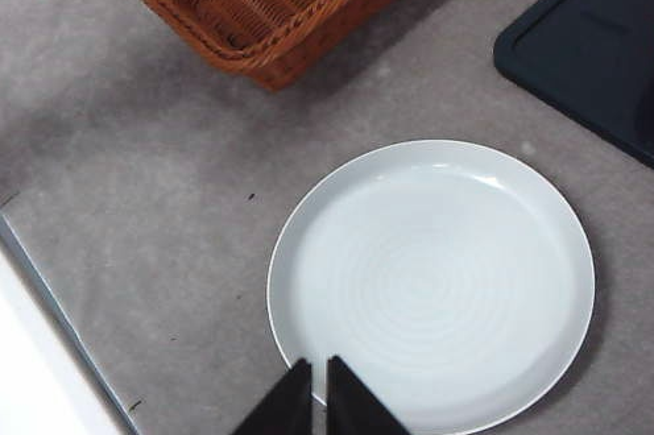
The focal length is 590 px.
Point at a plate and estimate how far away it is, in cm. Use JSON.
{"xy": [433, 265], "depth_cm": 35.8}
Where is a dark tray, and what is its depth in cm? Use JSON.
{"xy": [583, 50], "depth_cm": 39.9}
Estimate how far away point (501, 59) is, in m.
0.408
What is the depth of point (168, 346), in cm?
38.5
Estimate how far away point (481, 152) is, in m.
0.368
